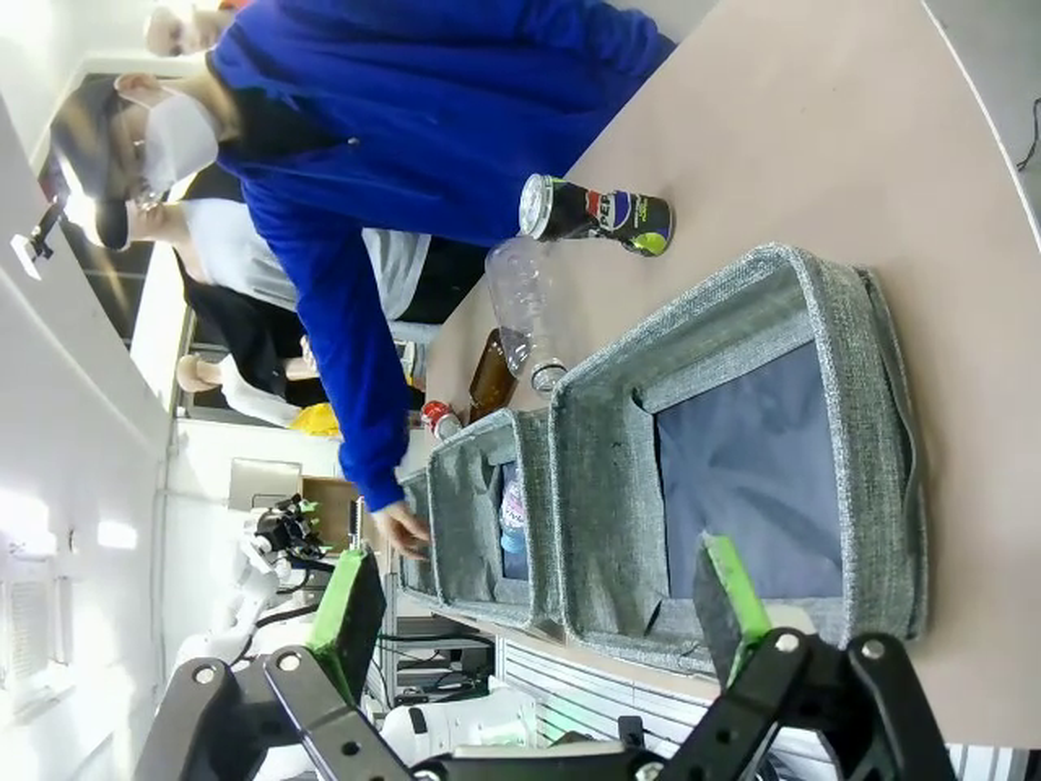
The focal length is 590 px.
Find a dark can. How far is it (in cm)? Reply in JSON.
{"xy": [558, 210], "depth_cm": 46.8}
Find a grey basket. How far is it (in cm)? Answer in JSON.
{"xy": [783, 300], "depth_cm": 33.8}
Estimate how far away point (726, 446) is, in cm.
41.7
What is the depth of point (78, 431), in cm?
297.4
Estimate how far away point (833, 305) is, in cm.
25.8
